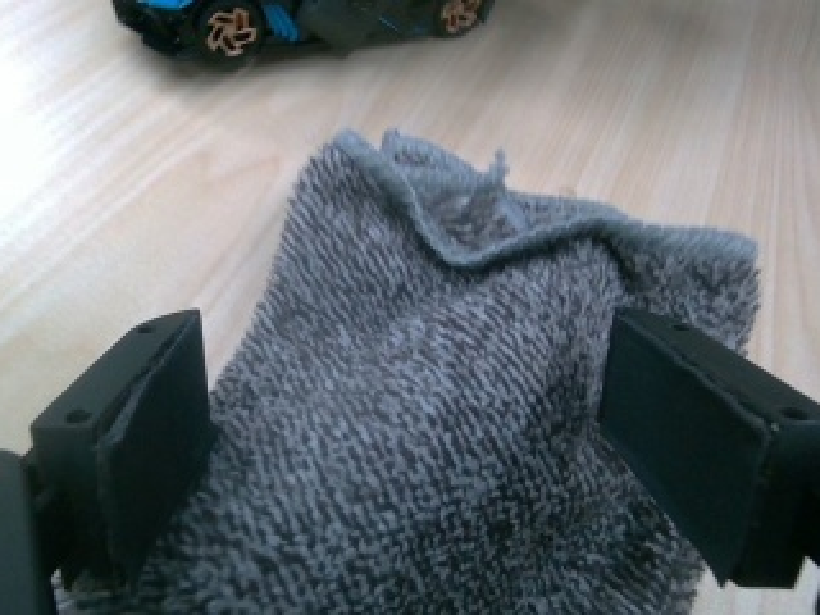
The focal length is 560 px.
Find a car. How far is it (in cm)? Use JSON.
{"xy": [216, 32], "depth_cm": 18.8}
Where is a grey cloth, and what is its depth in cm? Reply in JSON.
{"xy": [421, 490], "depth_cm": 8.7}
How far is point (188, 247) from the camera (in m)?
0.160
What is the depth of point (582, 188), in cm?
18.2
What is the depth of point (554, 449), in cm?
9.4
